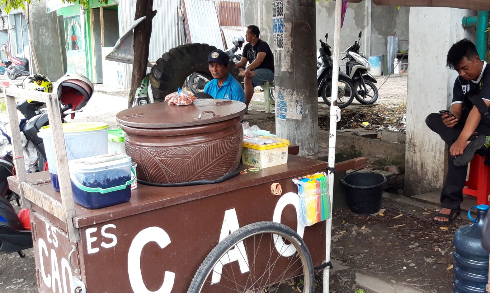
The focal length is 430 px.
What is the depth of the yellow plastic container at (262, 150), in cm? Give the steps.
Edge pixels: (241, 152), (288, 152)
Physical size ≈ 28.9 cm
Apparent size = 288 − 241 = 47 px
Depth = focal length × physical size ÷ apparent size = 430 × 28.9 ÷ 47 = 264.4 cm
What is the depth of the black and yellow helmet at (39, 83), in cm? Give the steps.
Edge pixels: (22, 81), (53, 86)
Physical size ≈ 28.0 cm
Apparent size = √((53 − 22)² + (86 − 81)²) = 31 px
Depth = focal length × physical size ÷ apparent size = 430 × 28.0 ÷ 31 = 388.4 cm
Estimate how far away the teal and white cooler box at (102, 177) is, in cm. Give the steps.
Edge pixels: (69, 176), (135, 176)
Physical size ≈ 30.5 cm
Apparent size = 135 − 69 = 66 px
Depth = focal length × physical size ÷ apparent size = 430 × 30.5 ÷ 66 = 198.7 cm
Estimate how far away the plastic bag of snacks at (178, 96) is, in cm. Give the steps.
Edge pixels: (164, 97), (196, 97)
Physical size ≈ 19.9 cm
Apparent size = 196 − 164 = 32 px
Depth = focal length × physical size ÷ apparent size = 430 × 19.9 ÷ 32 = 267.4 cm
